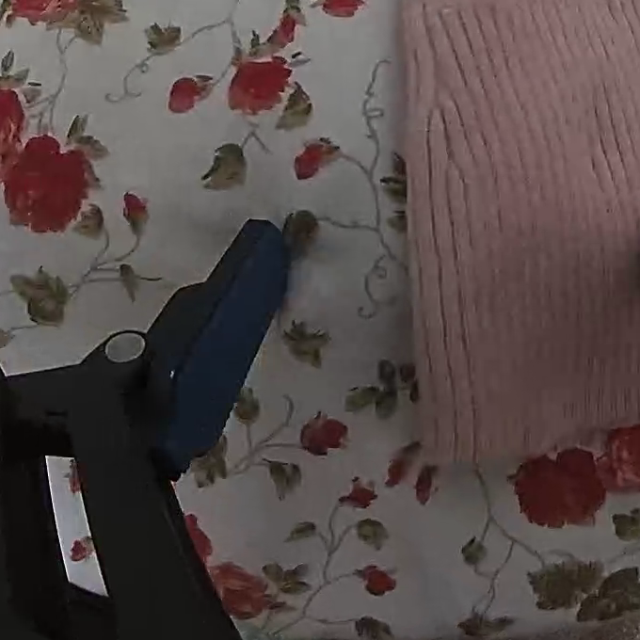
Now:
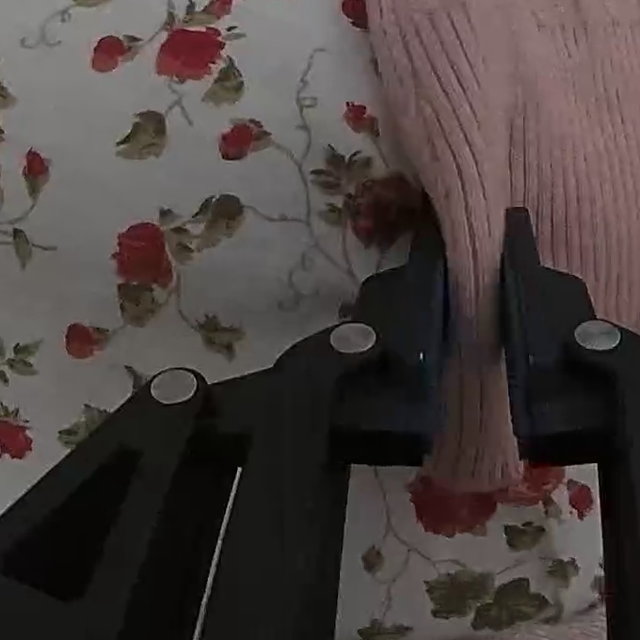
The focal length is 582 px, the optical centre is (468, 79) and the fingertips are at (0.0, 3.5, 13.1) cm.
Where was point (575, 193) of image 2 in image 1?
out of view
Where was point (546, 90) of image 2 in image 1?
[620, 70]
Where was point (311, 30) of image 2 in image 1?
[372, 44]
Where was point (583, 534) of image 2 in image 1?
out of view
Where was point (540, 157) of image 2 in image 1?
[622, 139]
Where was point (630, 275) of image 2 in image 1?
out of view
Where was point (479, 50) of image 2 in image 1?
[542, 40]
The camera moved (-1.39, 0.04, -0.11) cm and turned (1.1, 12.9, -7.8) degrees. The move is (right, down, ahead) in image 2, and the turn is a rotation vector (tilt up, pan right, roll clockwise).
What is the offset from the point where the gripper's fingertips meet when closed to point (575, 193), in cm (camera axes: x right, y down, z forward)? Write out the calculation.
In image 1: out of view, so can't triangulate
Depth by eye ≈ 12.6 cm
Right of the camera = (x - centre x) × depth / focal length = (575 - 468) × 12.6 / 582 = 2.3 cm
Down from the camera = (y - centre y) × depth / focal length = (193 - 79) × 12.6 / 582 = 2.5 cm
Offset = (right, down, depth) - fingertips = (2.3, 2.5, 12.6) - (0.0, 3.5, 13.1) = (2.3, -1.0, -0.5) cm
Between the fingers? maybe
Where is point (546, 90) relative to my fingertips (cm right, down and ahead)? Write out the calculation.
In image 1: (620, 70)
Lens distortion: small
Corrected for the turn = (620, 70) rotated by (-1.1, -12.9, 7.8) degrees = (485, 93)
Shift in x = 485 - 546 = -61 px
Pixels from centre = 485 - 468 = 17 px
Depth = (focal length × move right - pixels from centre × move ahead) / shift = (582 × (-1.39) - 17 × (-0.11)) / (-61) = (-808.98 - (-1.87)) / (-61) = -807.11 / (-61) = 13.2 cm
Right of the camera = (x - centre x) × depth / focal length = (546 - 468) × 13.2 / 582 = 1.8 cm
Down from the camera = (y - centre y) × depth / focal length = (90 - 79) × 13.2 / 582 = 0.2 cm
Offset = (right, down, depth) - fingertips = (1.8, 0.2, 13.2) - (0.0, 3.5, 13.1) = (1.8, -3.3, 0.1) cm
Between the fingers? no
